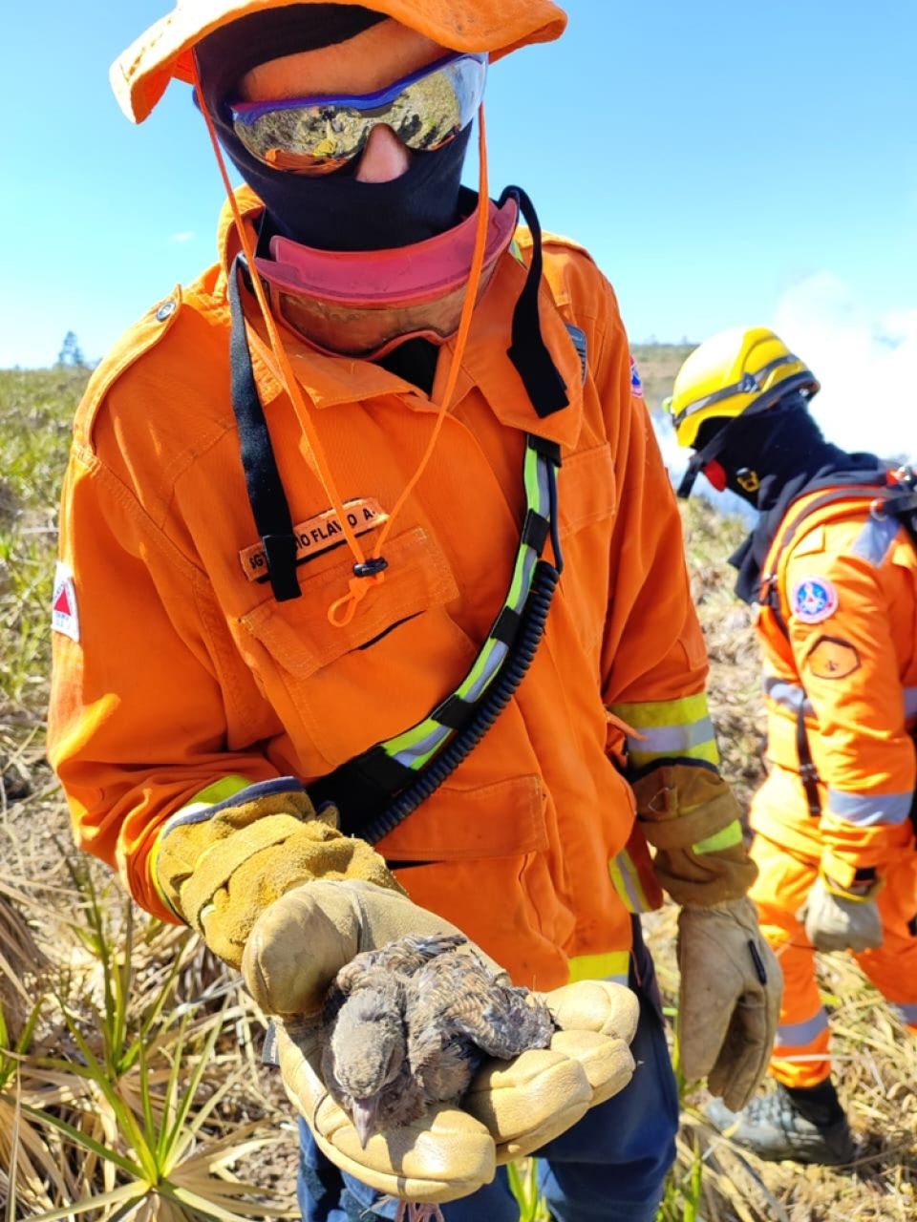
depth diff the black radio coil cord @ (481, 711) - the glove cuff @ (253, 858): 4.5 inches
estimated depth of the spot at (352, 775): 30.3 inches
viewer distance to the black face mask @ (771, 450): 57.8 inches
